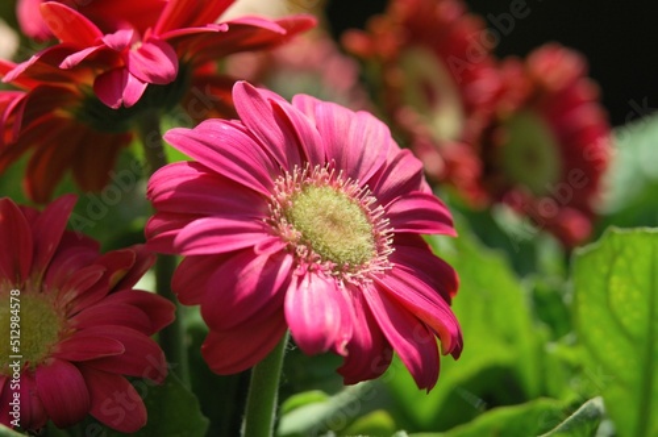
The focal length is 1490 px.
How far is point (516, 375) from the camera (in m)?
0.479
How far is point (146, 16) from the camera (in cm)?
39.1
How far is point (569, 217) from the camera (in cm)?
62.6
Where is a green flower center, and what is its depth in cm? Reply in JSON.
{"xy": [330, 224], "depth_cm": 36.3}
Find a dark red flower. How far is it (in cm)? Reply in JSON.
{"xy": [549, 144], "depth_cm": 67.3}
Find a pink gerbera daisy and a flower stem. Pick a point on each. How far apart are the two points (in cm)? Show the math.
Pink gerbera daisy: at (307, 237), depth: about 35.8 cm
Flower stem: at (165, 262), depth: about 38.6 cm
Offset across the image: about 3.8 cm
Depth offset = 38.6 - 35.8 = 2.8 cm
Total distance = sqrt(offset across the image^2 + depth offset^2) = sqrt(3.8^2 + 2.8^2) = 4.7 cm
